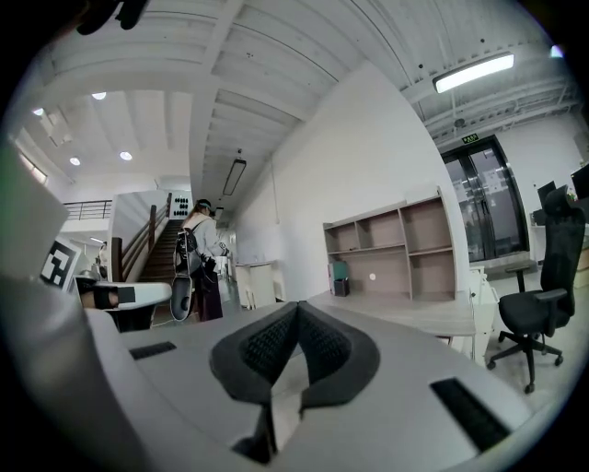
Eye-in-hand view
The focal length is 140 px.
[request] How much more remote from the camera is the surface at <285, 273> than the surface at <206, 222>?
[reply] 2.3 ft.
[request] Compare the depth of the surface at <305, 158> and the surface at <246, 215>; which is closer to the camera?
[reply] The surface at <305, 158>.
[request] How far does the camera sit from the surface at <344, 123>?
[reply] 3.6 ft.
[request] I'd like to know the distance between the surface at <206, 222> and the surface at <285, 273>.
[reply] 4.1 ft.
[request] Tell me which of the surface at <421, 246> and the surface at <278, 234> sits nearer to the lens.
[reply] The surface at <421, 246>.
